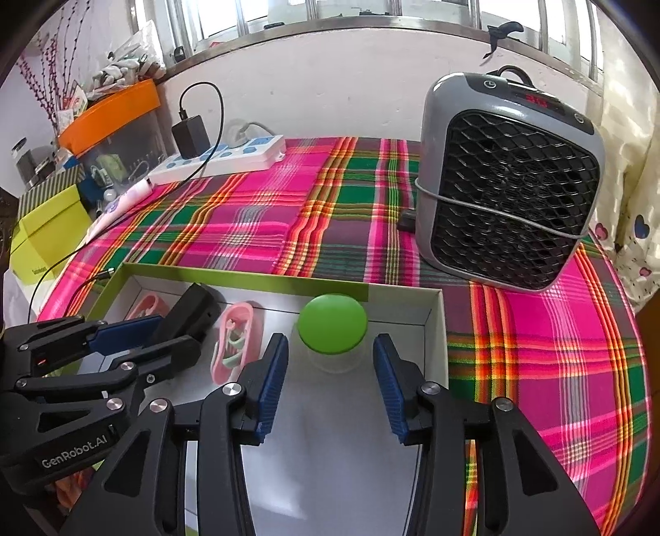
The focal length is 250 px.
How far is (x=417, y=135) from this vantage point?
0.382 meters

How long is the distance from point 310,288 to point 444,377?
0.263 ft

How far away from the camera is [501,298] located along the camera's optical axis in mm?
145

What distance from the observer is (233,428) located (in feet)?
0.209

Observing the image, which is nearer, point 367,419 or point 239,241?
point 367,419

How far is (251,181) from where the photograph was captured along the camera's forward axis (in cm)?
29.0

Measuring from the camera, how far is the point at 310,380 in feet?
0.426

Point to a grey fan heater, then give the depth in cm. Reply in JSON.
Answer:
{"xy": [507, 182], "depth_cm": 9.7}

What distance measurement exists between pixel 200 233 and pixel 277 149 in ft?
0.561

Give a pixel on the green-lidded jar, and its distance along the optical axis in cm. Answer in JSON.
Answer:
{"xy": [332, 330], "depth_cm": 11.5}

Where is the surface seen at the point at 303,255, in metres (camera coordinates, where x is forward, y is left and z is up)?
(0.195, 0.019, 0.017)

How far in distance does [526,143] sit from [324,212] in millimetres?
177

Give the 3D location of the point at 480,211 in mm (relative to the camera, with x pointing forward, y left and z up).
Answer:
(116, -82, 35)

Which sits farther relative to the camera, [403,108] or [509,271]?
[403,108]

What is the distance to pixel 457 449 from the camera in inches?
1.92

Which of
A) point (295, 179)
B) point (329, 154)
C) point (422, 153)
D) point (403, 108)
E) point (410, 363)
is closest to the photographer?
point (410, 363)

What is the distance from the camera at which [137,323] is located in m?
0.126

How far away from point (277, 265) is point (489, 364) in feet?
0.528

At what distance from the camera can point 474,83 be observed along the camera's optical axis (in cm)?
7.8
